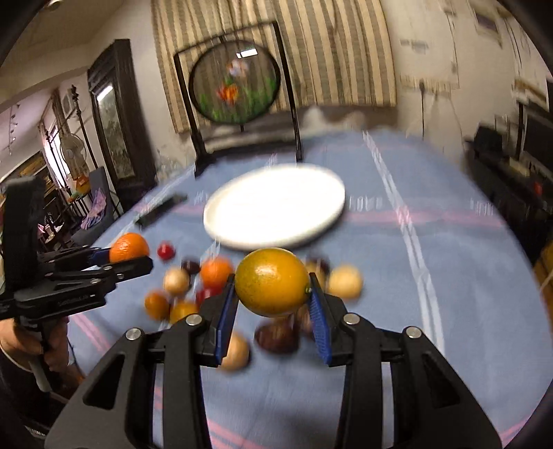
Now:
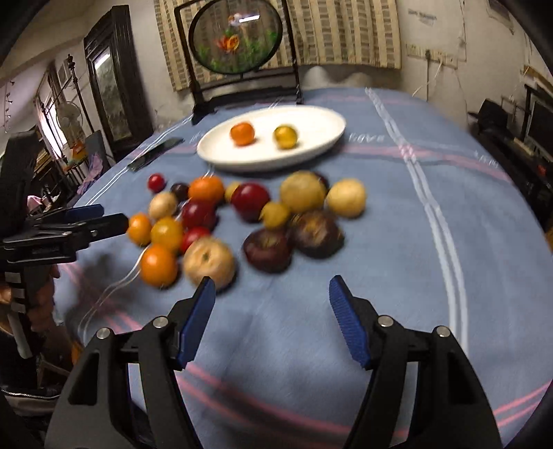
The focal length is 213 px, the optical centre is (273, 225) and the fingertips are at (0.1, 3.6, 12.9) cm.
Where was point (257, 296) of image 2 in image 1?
[269, 375]
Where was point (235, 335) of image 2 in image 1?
[253, 409]
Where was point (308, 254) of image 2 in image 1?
[311, 340]
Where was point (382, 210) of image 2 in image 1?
[378, 289]
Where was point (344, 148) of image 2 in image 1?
[343, 217]
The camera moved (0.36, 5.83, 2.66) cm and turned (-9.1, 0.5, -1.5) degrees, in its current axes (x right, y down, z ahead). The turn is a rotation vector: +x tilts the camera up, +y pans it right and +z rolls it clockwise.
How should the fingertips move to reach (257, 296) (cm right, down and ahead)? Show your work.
Match in image 1: (269, 375)
Lens distortion: too large to triangulate
Depth by eye ≈ 15.8 cm
Right of the camera ≈ -1.3 cm
Down from the camera ≈ 5.5 cm
From the fingertips = (right, down, depth) - fingertips = (-1.3, 5.5, 15.8) - (0.1, 3.6, 12.9) = (-1.4, 1.9, 2.9) cm
Between the fingers? no
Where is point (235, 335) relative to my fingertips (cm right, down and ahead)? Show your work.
Match in image 1: (253, 409)
Lens distortion: too large to triangulate
Depth by eye ≈ 13.3 cm
Right of the camera ≈ -2.6 cm
Down from the camera ≈ 7.7 cm
From the fingertips = (right, down, depth) - fingertips = (-2.6, 7.7, 13.3) - (0.1, 3.6, 12.9) = (-2.7, 4.1, 0.4) cm
Between the fingers? no
